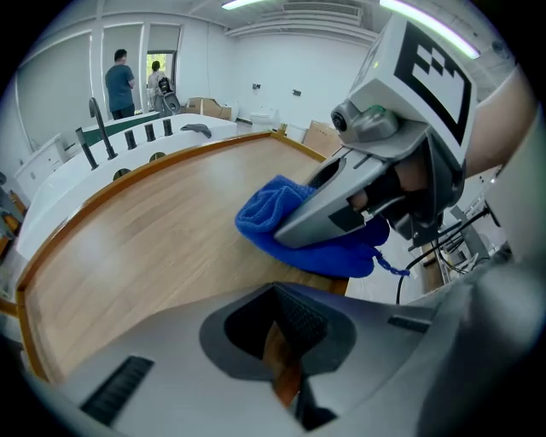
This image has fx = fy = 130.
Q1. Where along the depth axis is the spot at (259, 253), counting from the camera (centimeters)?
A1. That's 12.9 centimeters.

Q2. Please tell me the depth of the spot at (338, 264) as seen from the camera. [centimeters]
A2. That's 11.7 centimeters.

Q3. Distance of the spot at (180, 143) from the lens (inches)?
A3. Roughly 22.3 inches from the viewpoint.

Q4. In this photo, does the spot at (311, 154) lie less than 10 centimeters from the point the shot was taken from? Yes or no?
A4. no

